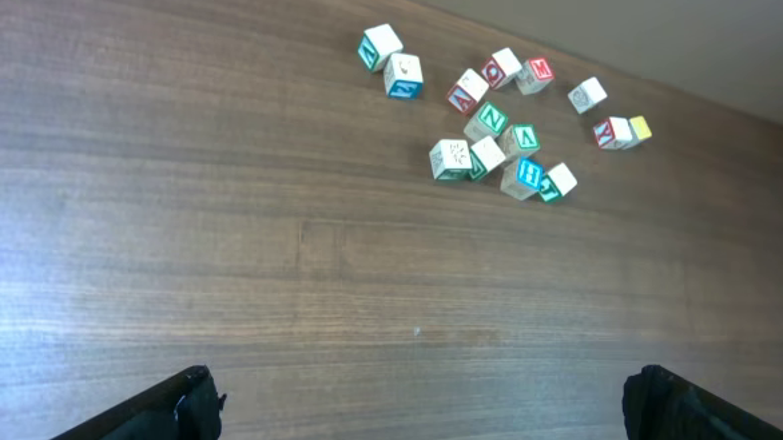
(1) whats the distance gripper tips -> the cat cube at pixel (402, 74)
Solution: about 37.9 centimeters
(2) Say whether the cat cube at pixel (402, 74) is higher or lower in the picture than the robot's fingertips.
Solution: higher
